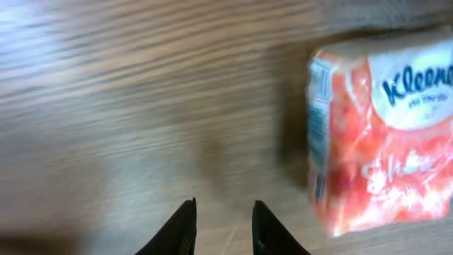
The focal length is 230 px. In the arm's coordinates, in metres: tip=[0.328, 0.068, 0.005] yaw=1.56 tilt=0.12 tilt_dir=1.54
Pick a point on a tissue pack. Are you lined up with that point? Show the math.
Tissue pack: at (383, 134)
Going straight down, the gripper lands at: (219, 184)
Offset right in the picture ≈ 0.051 m
Offset up in the picture ≈ 0.039 m
Picture right, in the arm's axes = (cos(yaw), sin(yaw)) = (cos(1.56), sin(1.56)) = (0.011, 1.000)
Picture up, in the arm's axes = (-sin(yaw), cos(yaw)) = (-1.000, 0.011)
Move = offset right * picture right + offset up * picture up = 0.051 * (0.011, 1.000) + 0.039 * (-1.000, 0.011) = (-0.038, 0.051) m
Goal = tip + move = (0.328, 0.068) + (-0.038, 0.051) = (0.290, 0.119) m
Distance to move = sqrt((-0.038)^2 + 0.051^2) = 0.064 m
Lined up (within 0.02 m)? 0.064 >= 0.02, so no
